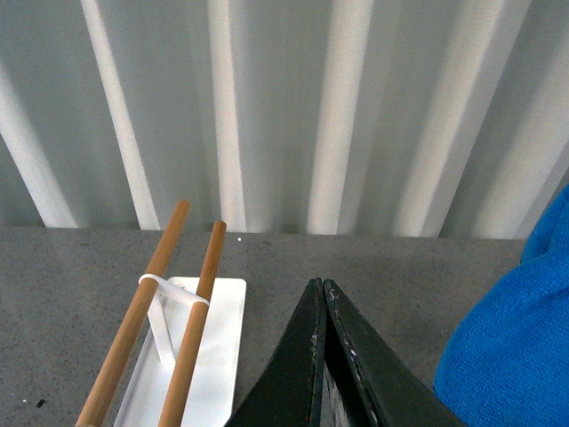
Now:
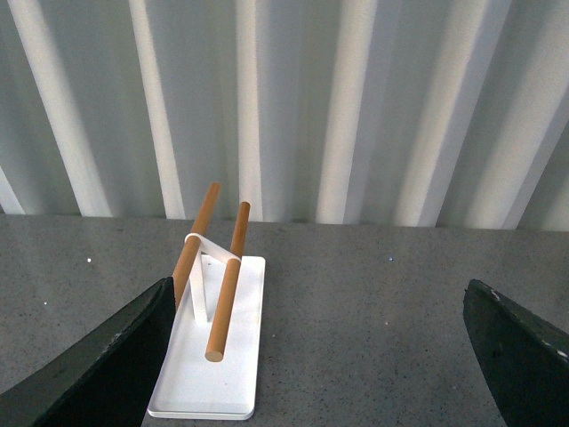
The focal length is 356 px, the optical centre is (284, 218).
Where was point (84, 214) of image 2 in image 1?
[46, 225]
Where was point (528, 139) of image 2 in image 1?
[550, 141]
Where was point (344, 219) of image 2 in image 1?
[338, 228]
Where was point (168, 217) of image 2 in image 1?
[141, 228]
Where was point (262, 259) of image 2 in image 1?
[243, 281]
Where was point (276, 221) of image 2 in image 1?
[261, 232]
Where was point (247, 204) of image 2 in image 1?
[222, 224]
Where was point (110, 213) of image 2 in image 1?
[75, 224]
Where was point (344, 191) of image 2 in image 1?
[338, 199]
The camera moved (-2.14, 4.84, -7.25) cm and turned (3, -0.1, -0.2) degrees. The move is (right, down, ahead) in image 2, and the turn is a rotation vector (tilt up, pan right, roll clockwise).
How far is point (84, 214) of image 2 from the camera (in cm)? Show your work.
Match in image 1: (46, 225)
Lens distortion: small
With the camera's turn undone = (46, 225) rotated by (-3, 0.1, 0.2) degrees = (46, 243)
Disparity in x = 46 - 84 = -38 px
Pixels from centre = 46 - 284 = -238 px
Depth = (focal length * move right - pixels from centre * move ahead) / disparity = (356 * (-2.14) - (-238) * (-7.25)) / (-38) = (-761.84 - 1725.5) / (-38) = -2487.34 / (-38) = 65.5 cm
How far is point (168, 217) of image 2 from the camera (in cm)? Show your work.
Match in image 1: (141, 228)
Lens distortion: small
With the camera's turn undone = (141, 228) rotated by (-3, 0.1, 0.2) degrees = (141, 246)
Disparity in y = 246 - 217 = 29 px
Pixels from centre = 246 - 218 = 28 px
Depth = (focal length * move down - pixels from centre * move ahead) / disparity = (356 * 4.84 - 28 * (-7.25)) / 29 = (1723.04 - (-203)) / 29 = 1926.04 / 29 = 66.4 cm
